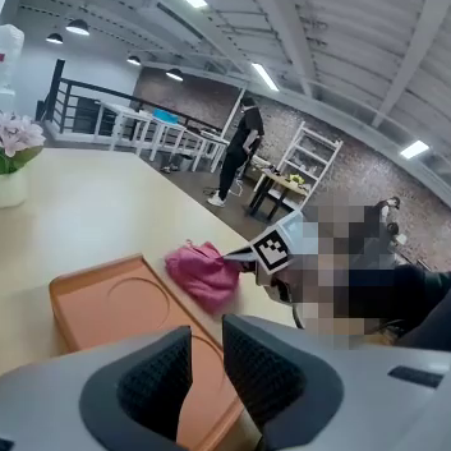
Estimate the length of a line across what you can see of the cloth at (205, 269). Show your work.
Real size: about 10.3 cm
Opposite edges: (184, 291), (220, 255)
Size in the image = sqrt((220 - 184)^2 + (291 - 255)^2) = 51 px
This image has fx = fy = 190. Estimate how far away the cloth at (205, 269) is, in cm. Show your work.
Distance from the camera = focal length * real size / size in the image = 190 * 10.3 / 51 = 38.4 cm
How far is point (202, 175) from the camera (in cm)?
400.3
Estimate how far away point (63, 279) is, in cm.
19.9
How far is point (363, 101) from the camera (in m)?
2.730
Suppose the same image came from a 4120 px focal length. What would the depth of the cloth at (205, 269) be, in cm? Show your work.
Distance from the camera = focal length * real size / size in the image = 4120 * 10.3 / 51 = 832.1 cm
